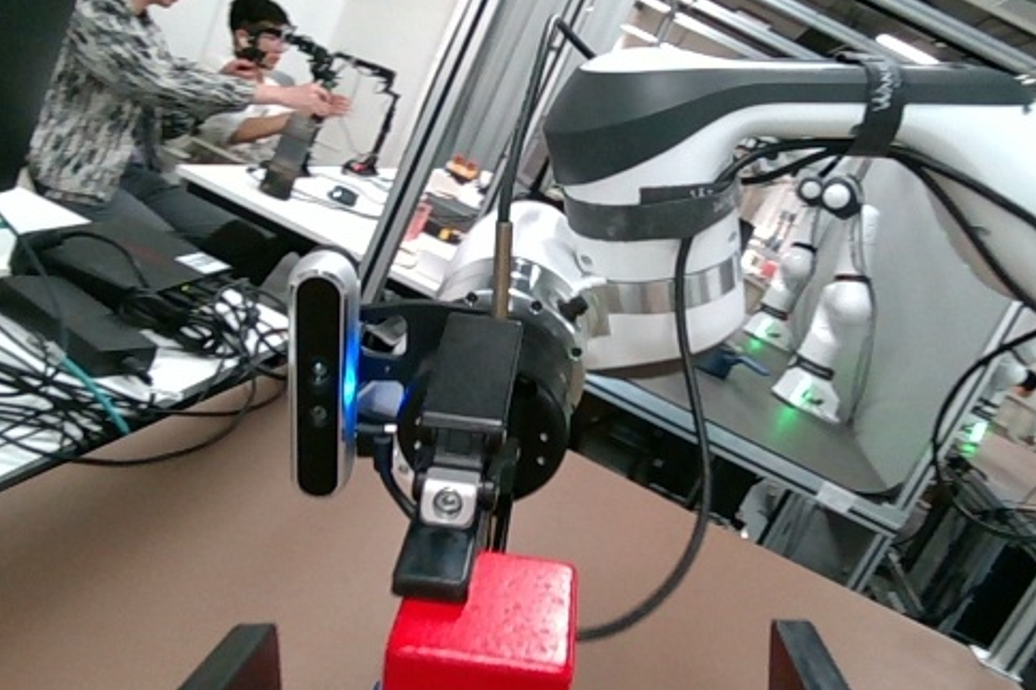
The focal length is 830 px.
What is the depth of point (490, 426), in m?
0.327
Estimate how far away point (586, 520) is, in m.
1.172
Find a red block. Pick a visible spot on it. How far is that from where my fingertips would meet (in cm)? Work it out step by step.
Where the fingertips would meet: pixel (527, 638), depth ≈ 16.4 cm
Red block: pixel (475, 669), depth ≈ 27.3 cm
Ahead = object depth − fingertip depth = 27.3 − 16.4 = 10.9 cm
Right of the fingertips ≈ -2.4 cm
Down from the fingertips ≈ 5.2 cm
Straight-line distance = √(ahead² + right² + down²) = √(10.9² + (-2.4)² + 5.2²) = 12.3 cm
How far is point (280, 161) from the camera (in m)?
2.353
